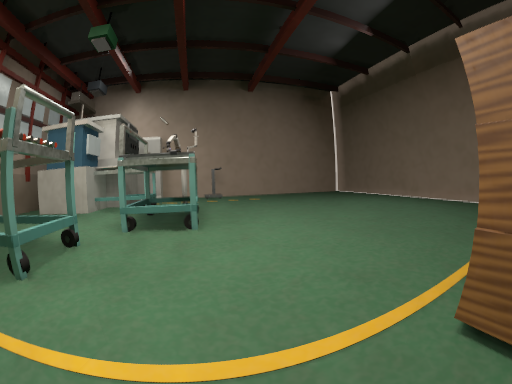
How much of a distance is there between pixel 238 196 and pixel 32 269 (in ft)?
21.926

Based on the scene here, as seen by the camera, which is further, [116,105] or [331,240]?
[116,105]

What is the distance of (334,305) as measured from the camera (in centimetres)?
86.1

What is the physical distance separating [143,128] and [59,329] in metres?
7.674

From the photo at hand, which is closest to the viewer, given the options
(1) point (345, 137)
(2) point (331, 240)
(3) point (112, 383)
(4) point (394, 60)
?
(3) point (112, 383)

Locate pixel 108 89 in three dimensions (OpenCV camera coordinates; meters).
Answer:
(-5.541, -3.850, 6.442)

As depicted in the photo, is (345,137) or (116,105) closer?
(116,105)

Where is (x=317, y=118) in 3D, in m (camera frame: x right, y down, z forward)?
(2.528, -3.022, 8.560)

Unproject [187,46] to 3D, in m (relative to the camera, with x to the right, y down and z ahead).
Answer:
(-1.762, -3.743, 4.680)

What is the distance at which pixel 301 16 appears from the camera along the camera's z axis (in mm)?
3465

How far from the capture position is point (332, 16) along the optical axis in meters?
3.596

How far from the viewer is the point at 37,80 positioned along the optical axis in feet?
11.185

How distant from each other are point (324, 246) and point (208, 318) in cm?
120.9

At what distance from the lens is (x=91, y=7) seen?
88.32 inches

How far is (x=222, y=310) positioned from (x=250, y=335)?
0.710ft

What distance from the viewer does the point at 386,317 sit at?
689 mm

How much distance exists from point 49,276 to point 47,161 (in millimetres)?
1230

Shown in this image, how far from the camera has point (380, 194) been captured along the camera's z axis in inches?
253.88

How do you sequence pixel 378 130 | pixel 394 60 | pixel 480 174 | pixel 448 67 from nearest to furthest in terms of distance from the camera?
pixel 480 174 → pixel 448 67 → pixel 394 60 → pixel 378 130

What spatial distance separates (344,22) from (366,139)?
4423 mm

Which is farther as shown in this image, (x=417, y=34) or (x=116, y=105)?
(x=116, y=105)

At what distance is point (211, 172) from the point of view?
7.626 m

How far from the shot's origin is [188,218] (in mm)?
2501
